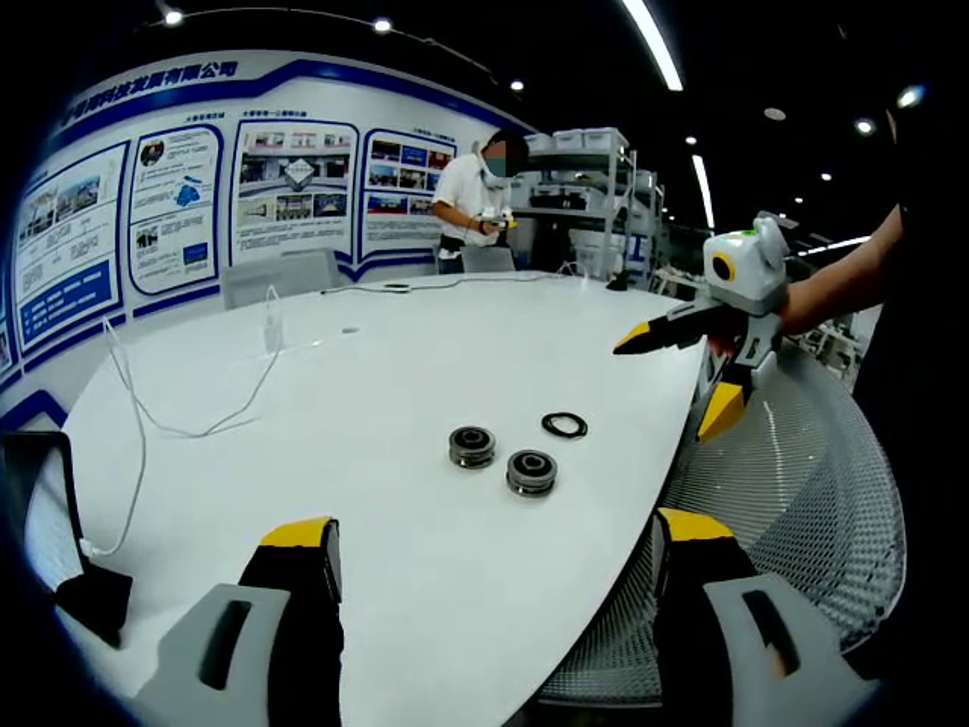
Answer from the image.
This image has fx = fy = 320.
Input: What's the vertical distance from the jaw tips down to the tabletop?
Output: 0.090 m.
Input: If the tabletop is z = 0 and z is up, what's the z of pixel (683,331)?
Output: 0.130 m.
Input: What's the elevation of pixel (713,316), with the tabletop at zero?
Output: 0.151 m.
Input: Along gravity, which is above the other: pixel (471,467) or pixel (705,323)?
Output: Pixel (705,323).
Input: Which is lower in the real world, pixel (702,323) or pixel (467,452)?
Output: Pixel (467,452).
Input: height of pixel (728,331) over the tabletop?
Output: 0.141 m.
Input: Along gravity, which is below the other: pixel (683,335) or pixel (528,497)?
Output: Pixel (528,497).
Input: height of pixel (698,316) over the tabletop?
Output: 0.148 m.
